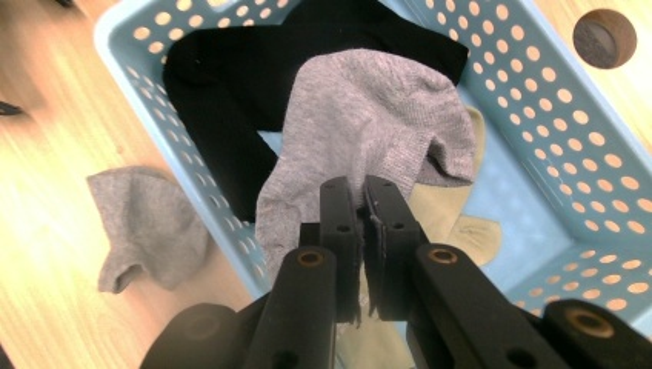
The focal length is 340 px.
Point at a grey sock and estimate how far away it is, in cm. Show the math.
Location: (159, 237)
Opposite edges: (144, 167), (156, 280)
Size in the image = √((156 - 144)² + (280 - 167)²) = 114 px
Physical size ≈ 8.2 cm
Distance from the camera = focal length × physical size / size in the image = 340 × 8.2 / 114 = 24.5 cm
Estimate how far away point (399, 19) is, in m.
0.250
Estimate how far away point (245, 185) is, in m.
0.222
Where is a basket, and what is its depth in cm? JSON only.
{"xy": [562, 188], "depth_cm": 23.6}
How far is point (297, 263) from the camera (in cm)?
6.9
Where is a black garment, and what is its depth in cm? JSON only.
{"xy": [231, 66], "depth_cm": 25.0}
